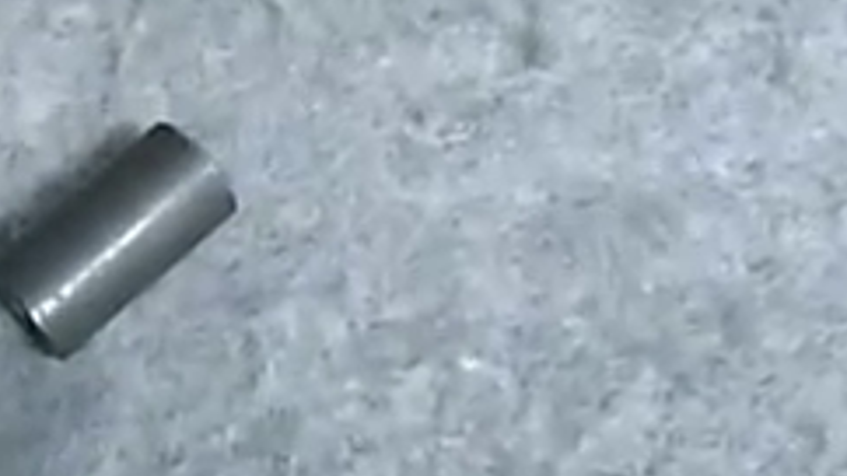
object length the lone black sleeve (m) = 0.04
